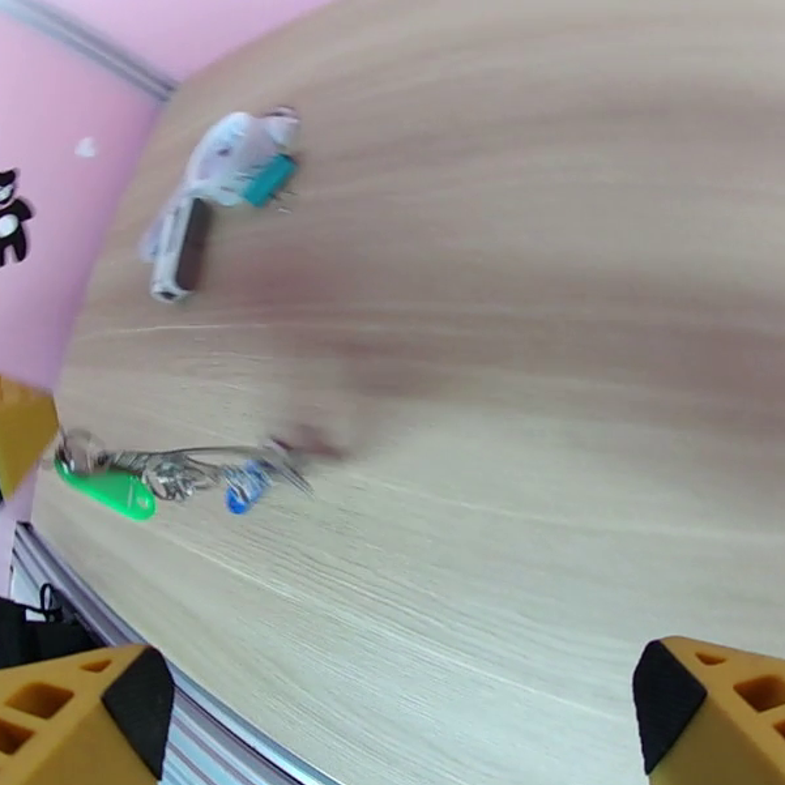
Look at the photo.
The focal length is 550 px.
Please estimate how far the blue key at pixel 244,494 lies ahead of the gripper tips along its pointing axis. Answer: approximately 23.8 centimetres
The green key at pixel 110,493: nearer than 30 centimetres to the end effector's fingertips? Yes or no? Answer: yes
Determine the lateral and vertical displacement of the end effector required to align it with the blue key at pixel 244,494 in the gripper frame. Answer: left 10.5 centimetres and down 13.1 centimetres
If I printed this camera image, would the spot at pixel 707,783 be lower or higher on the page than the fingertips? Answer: lower
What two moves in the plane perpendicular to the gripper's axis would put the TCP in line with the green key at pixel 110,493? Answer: left 12.0 centimetres and down 3.8 centimetres
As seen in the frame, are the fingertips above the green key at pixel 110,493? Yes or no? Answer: no
